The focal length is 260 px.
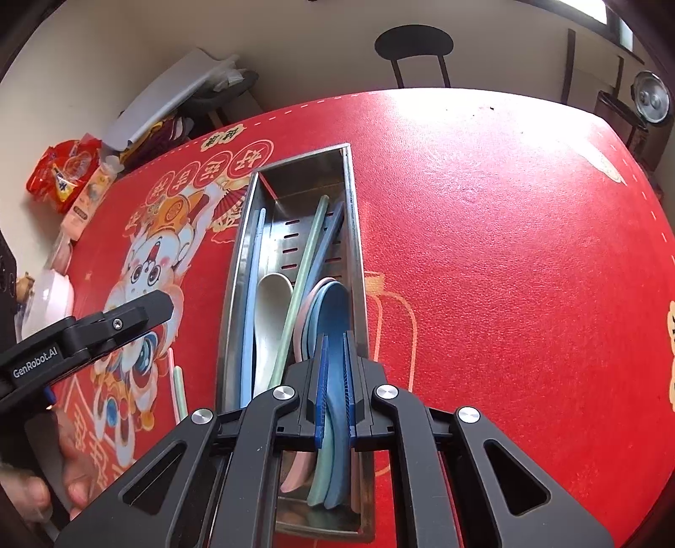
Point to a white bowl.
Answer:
(51, 299)

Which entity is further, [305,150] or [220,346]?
[305,150]

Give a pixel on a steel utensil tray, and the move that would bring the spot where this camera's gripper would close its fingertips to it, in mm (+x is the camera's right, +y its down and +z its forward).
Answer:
(357, 261), offset (13, -48, 23)

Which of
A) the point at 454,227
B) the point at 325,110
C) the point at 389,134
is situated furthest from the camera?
the point at 325,110

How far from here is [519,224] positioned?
17.2cm

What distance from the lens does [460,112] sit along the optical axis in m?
0.252

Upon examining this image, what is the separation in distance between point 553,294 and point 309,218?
21.7 centimetres

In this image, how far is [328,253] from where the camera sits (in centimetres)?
20.7

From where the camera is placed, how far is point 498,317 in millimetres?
150

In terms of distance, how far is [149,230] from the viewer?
0.328m

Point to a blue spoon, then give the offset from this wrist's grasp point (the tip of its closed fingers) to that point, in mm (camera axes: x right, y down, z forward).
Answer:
(333, 308), offset (0, -20, 28)

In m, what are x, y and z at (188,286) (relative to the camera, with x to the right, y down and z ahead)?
(-0.151, 0.006, 0.244)

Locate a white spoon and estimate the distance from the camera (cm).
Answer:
[270,304], 18.3 cm

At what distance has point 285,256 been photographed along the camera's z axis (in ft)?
0.723

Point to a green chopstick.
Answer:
[304,274]

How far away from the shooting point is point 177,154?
0.433 metres

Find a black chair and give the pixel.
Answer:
(414,47)

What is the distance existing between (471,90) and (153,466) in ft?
1.573

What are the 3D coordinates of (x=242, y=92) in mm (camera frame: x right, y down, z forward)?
(-340, -709, 749)

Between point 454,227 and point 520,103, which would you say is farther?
point 520,103

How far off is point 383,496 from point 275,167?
10.87 inches

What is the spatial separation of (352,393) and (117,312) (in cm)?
11.8

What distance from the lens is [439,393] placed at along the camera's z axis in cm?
14.2
